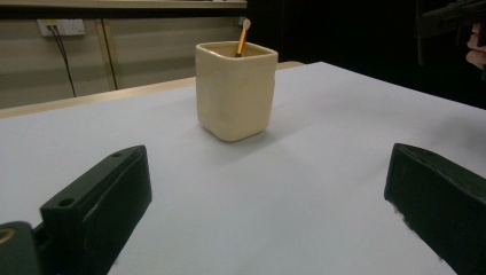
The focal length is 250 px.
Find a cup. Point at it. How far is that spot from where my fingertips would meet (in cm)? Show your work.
Where the fingertips would meet: at (266, 151), depth: about 11.2 cm
Cup: at (236, 91), depth: about 27.5 cm
Forward = object depth - fingertip depth = 27.5 - 11.2 = 16.3 cm
Right of the fingertips: about -1.7 cm
Down from the fingertips: about -5.7 cm
Distance = sqrt(forward^2 + right^2 + down^2) = sqrt(16.3^2 + (-1.7)^2 + (-5.7)^2) = 17.4 cm
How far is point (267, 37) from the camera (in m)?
1.484
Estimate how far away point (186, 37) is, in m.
1.557
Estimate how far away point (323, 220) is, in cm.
22.2
